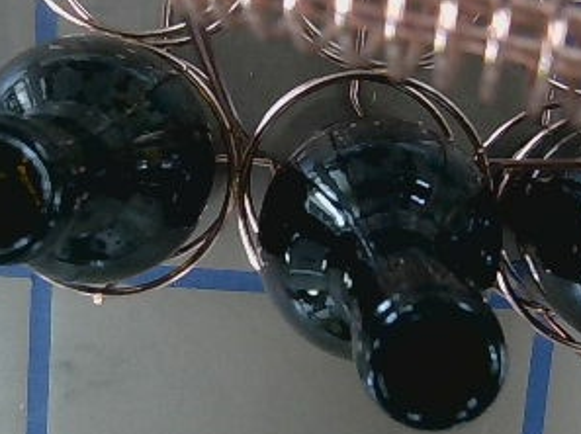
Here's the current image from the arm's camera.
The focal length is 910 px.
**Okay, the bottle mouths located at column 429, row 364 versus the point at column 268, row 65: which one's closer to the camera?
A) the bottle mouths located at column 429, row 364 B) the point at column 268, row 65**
A)

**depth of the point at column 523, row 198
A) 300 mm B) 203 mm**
A)

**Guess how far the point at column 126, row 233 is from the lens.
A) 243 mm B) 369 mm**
A)

